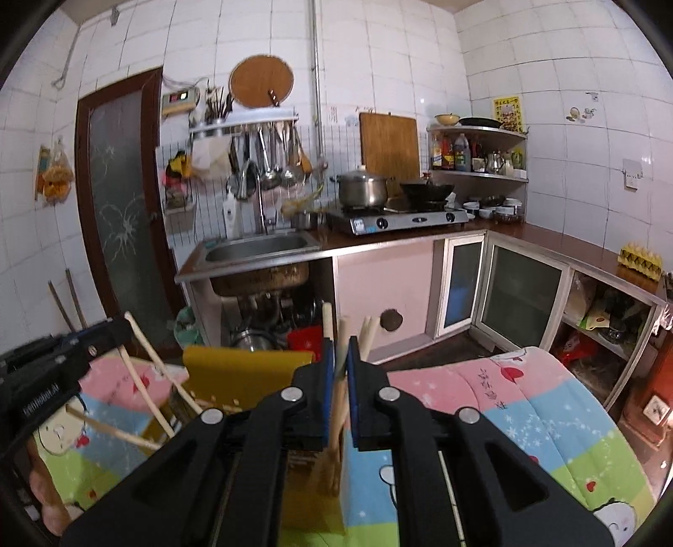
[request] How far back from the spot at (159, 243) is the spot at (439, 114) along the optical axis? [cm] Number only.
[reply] 32.4
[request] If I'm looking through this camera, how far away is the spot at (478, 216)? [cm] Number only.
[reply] 162.2
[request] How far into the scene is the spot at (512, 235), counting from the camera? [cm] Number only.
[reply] 113.5
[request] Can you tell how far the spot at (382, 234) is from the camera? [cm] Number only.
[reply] 113.9
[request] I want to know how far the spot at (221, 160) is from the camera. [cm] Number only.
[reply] 110.6
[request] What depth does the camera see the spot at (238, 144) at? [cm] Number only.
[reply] 117.9
